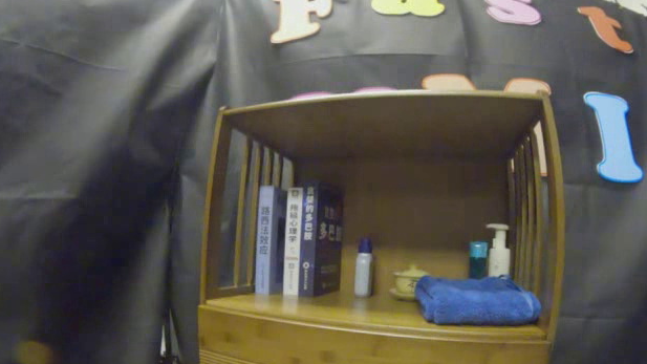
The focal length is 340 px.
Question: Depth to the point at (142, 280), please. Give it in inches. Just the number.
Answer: 28.8

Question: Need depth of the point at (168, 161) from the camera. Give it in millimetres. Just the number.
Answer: 884

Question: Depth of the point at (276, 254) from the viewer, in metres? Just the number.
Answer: 0.681

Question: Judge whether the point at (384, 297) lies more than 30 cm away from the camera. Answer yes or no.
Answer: yes

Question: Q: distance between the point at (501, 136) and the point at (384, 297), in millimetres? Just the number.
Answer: 445

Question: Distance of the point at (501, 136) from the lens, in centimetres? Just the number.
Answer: 60.7

